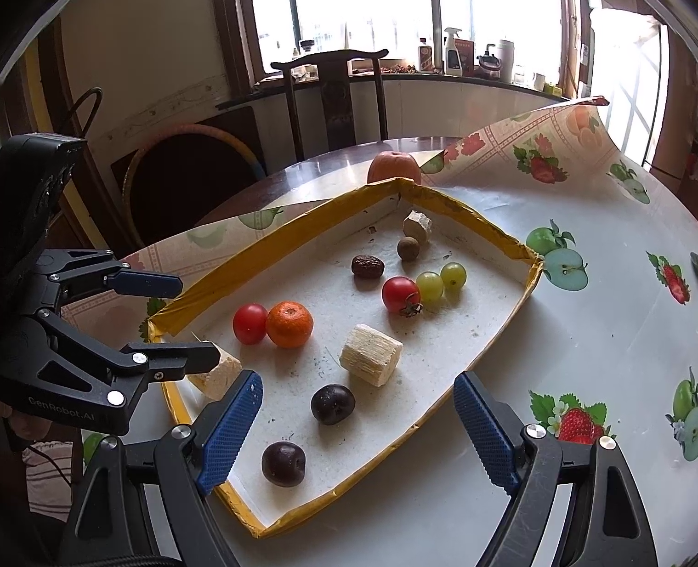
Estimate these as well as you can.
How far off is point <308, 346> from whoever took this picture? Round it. 0.22m.
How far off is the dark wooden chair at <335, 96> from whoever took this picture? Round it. 0.96m.
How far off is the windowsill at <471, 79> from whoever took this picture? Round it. 0.97m.
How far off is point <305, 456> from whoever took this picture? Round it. 0.15m.
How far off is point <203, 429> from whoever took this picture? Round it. 0.07m.
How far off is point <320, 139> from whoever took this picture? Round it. 1.10m.
